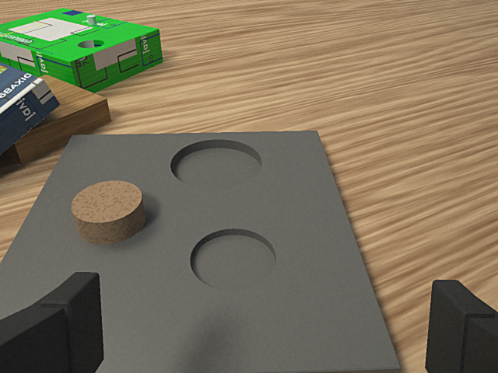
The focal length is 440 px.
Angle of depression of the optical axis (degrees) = 36 deg
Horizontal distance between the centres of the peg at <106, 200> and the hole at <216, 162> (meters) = 0.074 metres
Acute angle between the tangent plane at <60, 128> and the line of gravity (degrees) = 0 deg
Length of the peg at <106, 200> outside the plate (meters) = 0.014 metres
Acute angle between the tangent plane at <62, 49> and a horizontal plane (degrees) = 0 deg
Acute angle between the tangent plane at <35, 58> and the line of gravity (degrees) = 0 deg
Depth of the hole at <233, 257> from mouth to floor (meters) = 0.004 metres
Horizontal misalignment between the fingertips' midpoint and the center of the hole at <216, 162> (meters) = 0.153 metres
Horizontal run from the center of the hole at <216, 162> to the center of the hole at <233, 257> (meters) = 0.080 metres
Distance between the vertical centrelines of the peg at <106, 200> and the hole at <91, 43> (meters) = 0.218 metres
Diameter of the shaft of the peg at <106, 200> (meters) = 0.033 metres
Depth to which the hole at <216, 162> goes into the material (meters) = 0.007 metres
